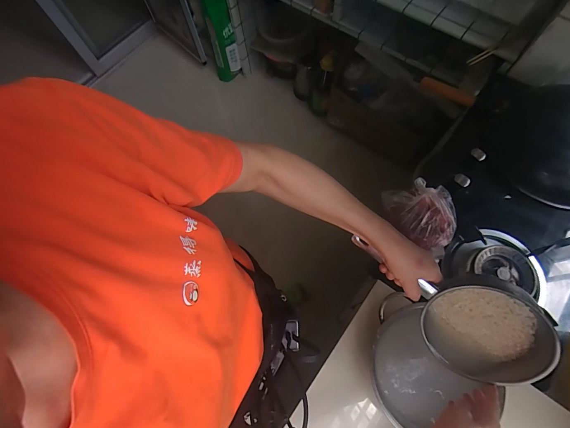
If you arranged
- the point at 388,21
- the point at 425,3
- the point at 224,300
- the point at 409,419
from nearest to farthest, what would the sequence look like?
the point at 224,300 → the point at 409,419 → the point at 425,3 → the point at 388,21

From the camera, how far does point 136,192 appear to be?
0.222m

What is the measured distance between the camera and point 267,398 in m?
0.459

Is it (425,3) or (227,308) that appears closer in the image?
(227,308)

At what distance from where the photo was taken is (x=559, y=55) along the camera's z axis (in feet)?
2.474

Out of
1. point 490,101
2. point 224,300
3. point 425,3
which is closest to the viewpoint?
point 224,300

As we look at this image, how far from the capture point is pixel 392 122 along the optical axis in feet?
4.586

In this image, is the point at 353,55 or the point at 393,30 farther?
the point at 353,55

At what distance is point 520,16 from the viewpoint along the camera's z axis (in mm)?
796

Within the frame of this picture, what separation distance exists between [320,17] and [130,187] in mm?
1222

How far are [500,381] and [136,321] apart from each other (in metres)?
0.486

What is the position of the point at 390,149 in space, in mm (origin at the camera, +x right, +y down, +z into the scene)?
(563, -341, 1555)

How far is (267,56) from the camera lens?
1724mm

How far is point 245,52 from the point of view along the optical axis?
5.727 feet

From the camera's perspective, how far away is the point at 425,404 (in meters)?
0.522

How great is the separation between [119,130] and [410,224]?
0.600 meters

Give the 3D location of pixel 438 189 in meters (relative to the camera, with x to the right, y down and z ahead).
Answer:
(0.334, -0.054, 0.639)

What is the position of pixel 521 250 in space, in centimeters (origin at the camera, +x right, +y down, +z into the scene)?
(52.8, 8.3, 65.4)

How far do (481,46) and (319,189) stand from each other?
86.1 cm

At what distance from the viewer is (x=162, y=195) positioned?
0.244 m

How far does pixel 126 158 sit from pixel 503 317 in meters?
0.522

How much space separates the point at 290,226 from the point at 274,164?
1.178 metres
